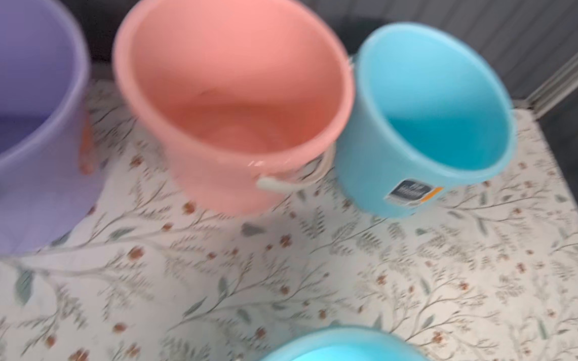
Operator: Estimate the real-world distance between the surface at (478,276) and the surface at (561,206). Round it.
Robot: about 28 cm
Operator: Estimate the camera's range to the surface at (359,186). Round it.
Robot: about 45 cm
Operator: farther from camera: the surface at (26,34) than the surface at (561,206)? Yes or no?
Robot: no
